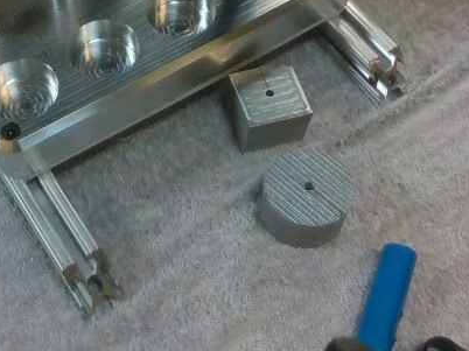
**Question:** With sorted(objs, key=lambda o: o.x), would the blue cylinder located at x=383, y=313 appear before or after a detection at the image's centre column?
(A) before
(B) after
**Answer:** B

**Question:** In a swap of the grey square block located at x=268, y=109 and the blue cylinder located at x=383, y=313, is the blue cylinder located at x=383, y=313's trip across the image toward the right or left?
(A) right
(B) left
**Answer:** B

